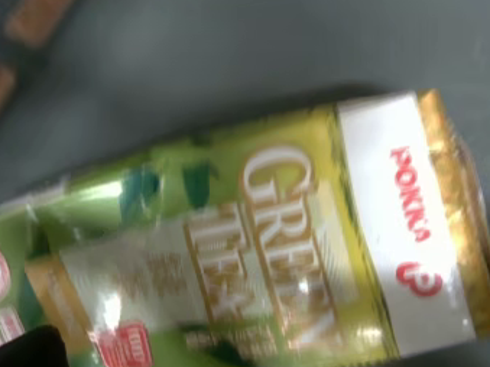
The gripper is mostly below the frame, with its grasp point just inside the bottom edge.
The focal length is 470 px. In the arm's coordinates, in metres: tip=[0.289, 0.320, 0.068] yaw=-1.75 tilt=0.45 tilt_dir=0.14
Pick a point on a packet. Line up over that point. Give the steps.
Packet: pixel (259, 259)
Where the gripper would land: (308, 333)
Error right in the image ≈ -0.011 m
Error up in the image ≈ 0.017 m
Image right, in the arm's axes = (cos(yaw), sin(yaw)) = (cos(-1.75), sin(-1.75)) = (-0.178, -0.984)
Image up, in the arm's axes = (-sin(yaw), cos(yaw)) = (0.984, -0.178)
Move = error right × image right + error up × image up = -0.011 × (-0.178, -0.984) + 0.017 × (0.984, -0.178) = (0.019, 0.008) m
New position = tip + move = (0.289, 0.320) + (0.019, 0.008) = (0.308, 0.328) m
Distance to move = √(0.019² + 0.008²) = 0.021 m
Lined up to begin with (within 0.02 m)? 0.021 ≥ 0.02, so no
